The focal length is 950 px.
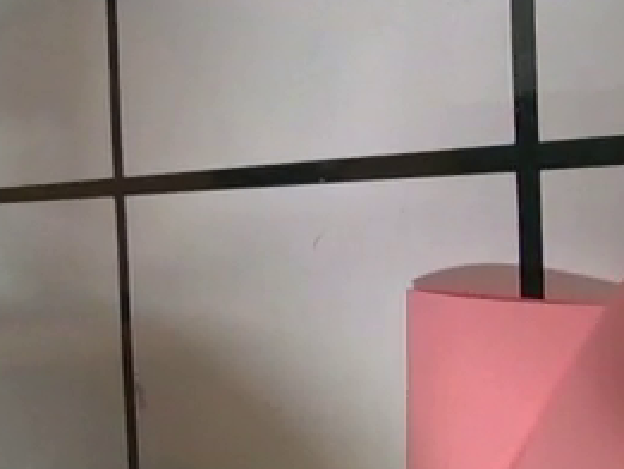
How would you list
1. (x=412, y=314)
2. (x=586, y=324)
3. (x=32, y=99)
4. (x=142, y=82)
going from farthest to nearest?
1. (x=32, y=99)
2. (x=142, y=82)
3. (x=412, y=314)
4. (x=586, y=324)

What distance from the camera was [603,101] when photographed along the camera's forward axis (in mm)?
125

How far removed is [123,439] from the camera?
20.7 cm

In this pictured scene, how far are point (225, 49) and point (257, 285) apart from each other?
1.74 inches

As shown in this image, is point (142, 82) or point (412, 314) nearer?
point (412, 314)

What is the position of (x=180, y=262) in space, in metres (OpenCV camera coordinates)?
(-0.026, 0.005, 0.190)

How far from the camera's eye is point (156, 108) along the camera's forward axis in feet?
0.63

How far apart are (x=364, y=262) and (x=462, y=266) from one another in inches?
0.78

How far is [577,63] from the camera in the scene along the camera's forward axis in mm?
127

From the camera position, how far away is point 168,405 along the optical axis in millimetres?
195

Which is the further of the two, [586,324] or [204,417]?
[204,417]

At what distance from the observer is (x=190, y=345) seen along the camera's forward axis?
0.19 metres

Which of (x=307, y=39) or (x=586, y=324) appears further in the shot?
(x=307, y=39)

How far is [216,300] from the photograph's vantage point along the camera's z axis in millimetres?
183

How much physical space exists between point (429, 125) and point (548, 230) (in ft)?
0.09

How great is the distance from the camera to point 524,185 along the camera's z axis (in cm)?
13.4

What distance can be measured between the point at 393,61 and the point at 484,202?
28 mm

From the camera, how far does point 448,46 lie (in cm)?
14.2

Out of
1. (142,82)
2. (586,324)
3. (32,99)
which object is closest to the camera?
(586,324)

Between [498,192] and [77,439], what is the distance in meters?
0.13

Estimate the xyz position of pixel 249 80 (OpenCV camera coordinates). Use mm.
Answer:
(-11, -28, 173)

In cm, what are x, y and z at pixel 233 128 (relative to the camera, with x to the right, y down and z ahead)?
(-1.4, -2.0, 17.7)
